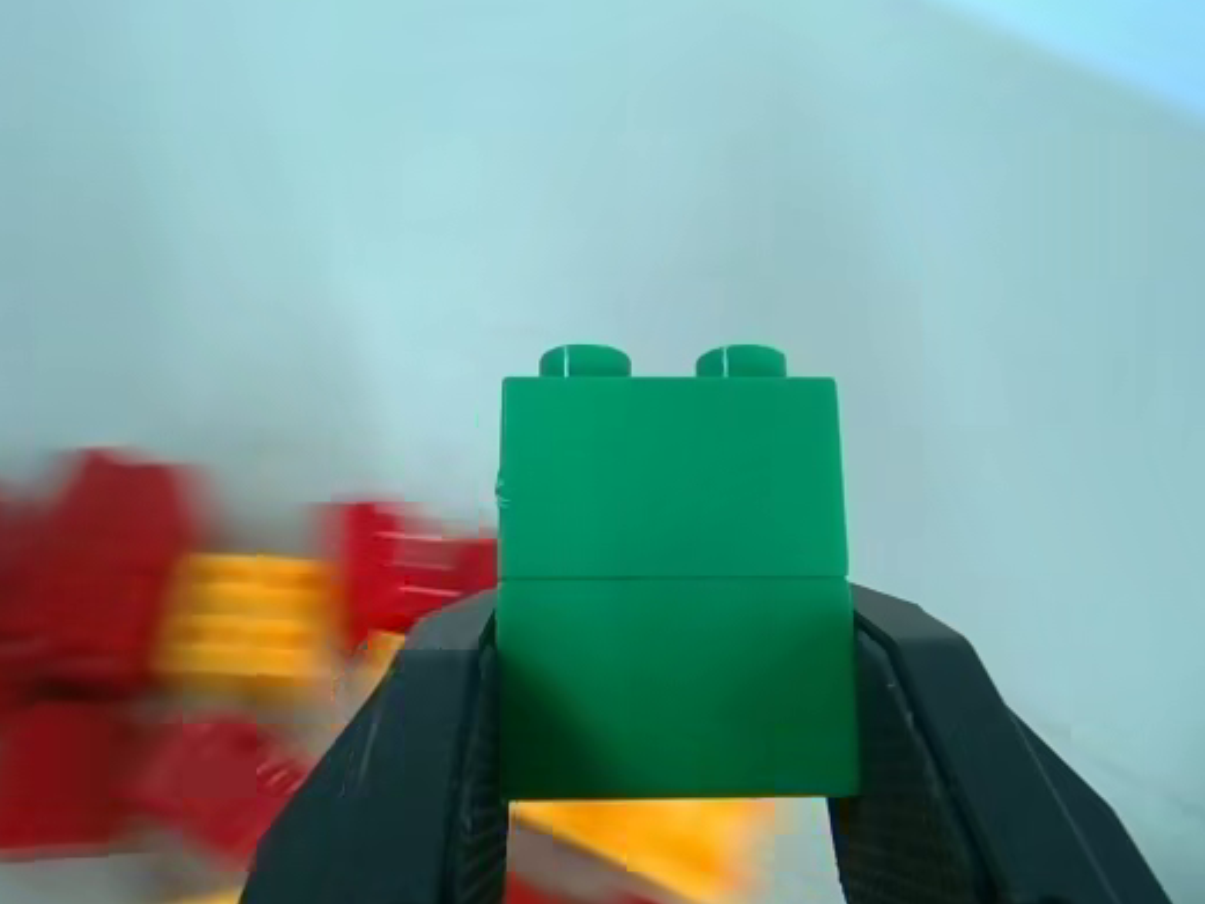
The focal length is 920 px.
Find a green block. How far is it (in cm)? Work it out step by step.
Location: (669, 593)
Edges: (503, 690), (852, 687)
Apparent size = sqrt((852 - 503)^2 + (690 - 687)^2) = 349 px
Real size ≈ 3.1 cm
Depth = focal length * real size / apparent size = 920 * 3.1 / 349 = 8.2 cm
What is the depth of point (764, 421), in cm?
8.9
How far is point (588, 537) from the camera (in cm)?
8.5
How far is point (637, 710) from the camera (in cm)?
8.1
